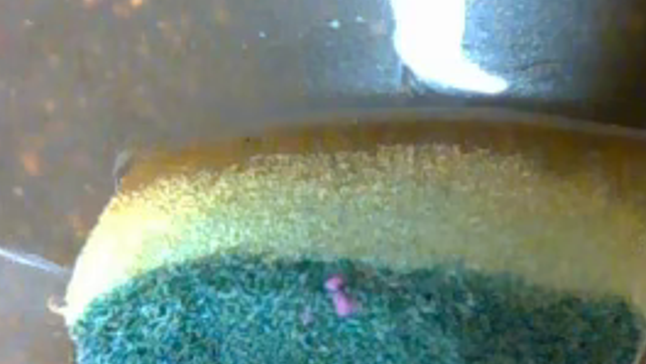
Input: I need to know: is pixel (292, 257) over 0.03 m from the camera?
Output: yes
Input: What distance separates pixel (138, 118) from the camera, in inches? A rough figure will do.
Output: 4 in
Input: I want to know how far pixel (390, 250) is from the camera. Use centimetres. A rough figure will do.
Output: 7 cm
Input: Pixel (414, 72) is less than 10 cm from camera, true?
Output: yes
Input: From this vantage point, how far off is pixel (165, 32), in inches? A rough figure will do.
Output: 4 in
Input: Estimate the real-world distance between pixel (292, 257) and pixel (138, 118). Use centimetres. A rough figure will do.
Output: 3 cm
